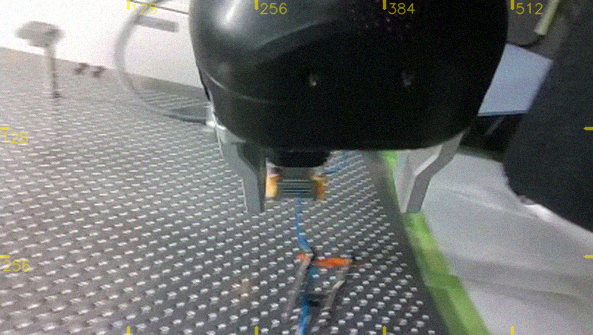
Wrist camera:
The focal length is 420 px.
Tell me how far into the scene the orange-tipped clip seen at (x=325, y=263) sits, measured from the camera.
499 mm.
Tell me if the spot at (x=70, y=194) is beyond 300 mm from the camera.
Yes.
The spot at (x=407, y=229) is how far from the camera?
605 mm.
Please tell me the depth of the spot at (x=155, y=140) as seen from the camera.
637 mm.
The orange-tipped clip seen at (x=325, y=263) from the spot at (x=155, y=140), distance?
323 mm.
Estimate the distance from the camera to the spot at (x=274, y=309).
429 mm.
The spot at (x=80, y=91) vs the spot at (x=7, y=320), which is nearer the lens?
The spot at (x=7, y=320).
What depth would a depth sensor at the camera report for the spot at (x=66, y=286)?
386 mm.
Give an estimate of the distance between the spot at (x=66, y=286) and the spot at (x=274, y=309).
194 mm.
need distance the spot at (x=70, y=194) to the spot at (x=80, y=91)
293 mm.
